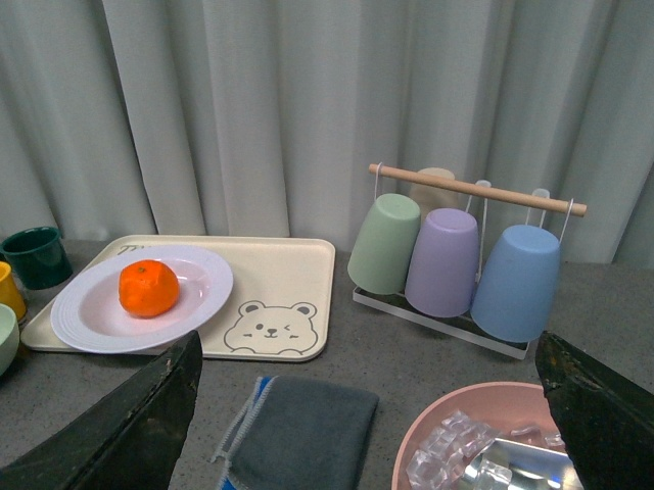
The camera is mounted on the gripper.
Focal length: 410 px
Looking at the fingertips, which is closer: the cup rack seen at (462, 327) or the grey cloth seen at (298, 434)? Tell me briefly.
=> closer: the grey cloth
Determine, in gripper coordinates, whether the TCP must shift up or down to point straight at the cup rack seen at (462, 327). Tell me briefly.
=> You'd move down.
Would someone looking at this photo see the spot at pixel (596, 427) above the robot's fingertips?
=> No.
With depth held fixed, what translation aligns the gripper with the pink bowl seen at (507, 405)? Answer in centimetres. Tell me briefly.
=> Roughly 13.7 centimetres to the right and 20.3 centimetres down.
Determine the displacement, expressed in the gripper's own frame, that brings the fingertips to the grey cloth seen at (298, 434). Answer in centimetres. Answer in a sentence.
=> It's 3.5 centimetres to the left, 27.0 centimetres down and 16.6 centimetres forward.
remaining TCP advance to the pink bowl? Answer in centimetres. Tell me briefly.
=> About 14.5 centimetres, forward only.
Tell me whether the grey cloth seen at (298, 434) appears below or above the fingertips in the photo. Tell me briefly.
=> In the photo, the grey cloth seen at (298, 434) is below the fingertips.
